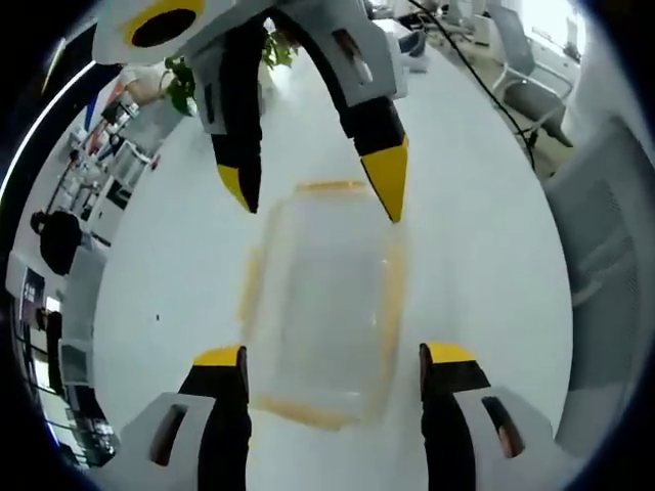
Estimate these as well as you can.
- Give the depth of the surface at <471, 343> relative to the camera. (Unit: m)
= 0.154
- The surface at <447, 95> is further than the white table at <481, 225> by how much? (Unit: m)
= 0.102
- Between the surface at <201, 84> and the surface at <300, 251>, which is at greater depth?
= surface at <300, 251>
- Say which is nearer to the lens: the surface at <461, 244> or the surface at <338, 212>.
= surface at <461, 244>
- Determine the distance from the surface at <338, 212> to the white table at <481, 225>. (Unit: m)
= 0.164
